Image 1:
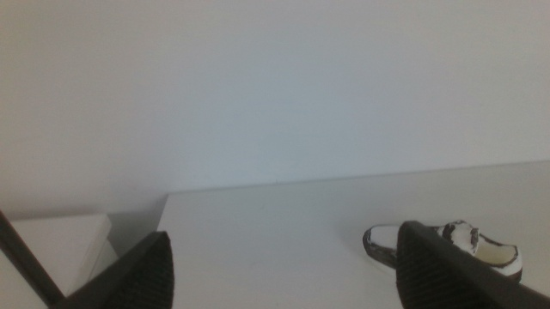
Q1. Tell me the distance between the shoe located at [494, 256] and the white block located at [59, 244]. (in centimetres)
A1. ~58.9 cm

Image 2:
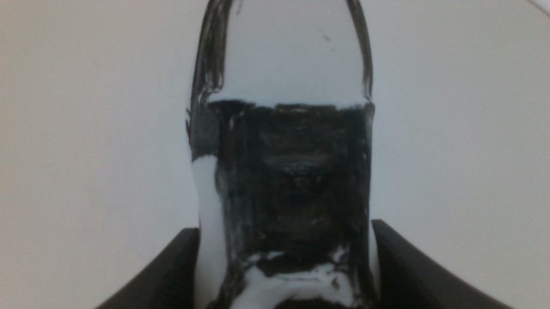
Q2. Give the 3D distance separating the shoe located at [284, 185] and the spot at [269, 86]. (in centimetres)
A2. ~2.5 cm

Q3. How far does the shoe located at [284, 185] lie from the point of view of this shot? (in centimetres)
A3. ~9.2 cm

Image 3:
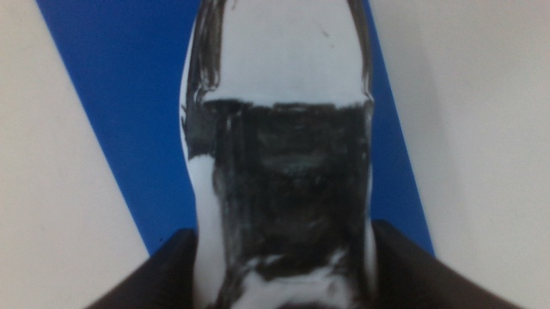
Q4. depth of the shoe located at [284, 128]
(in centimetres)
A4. ~8.7 cm

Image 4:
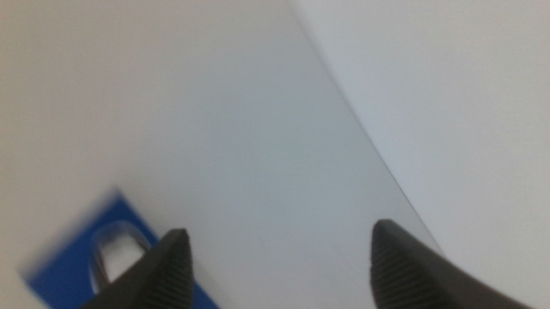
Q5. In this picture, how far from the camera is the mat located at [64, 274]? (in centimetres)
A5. ~33.1 cm

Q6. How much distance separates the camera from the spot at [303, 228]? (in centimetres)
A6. ~48.1 cm

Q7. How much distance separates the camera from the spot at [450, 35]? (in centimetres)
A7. ~37.6 cm

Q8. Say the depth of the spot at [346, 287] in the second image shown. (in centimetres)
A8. ~8.8 cm

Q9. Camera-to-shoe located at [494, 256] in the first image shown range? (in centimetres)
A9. ~41.6 cm

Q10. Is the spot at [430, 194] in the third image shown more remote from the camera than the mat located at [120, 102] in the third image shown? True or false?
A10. true

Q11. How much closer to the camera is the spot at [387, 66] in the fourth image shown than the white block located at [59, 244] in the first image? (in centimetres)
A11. 14.3 cm

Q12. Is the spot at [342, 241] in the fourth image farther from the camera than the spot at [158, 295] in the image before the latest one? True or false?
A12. true

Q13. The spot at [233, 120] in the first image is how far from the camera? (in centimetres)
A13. ~58.2 cm

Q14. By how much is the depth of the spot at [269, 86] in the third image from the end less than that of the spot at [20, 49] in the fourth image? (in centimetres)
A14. 21.8 cm

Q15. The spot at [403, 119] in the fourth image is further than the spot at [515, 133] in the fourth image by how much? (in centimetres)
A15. ~9.1 cm

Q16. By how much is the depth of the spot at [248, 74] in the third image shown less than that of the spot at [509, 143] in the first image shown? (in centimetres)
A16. 50.5 cm

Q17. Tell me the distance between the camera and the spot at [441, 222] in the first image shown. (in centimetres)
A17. ~54.8 cm

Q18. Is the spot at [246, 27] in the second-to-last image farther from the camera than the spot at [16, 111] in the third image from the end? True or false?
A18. false

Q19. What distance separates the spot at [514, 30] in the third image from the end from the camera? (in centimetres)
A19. ~28.2 cm

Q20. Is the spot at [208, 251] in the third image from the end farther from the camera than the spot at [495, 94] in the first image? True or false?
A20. false

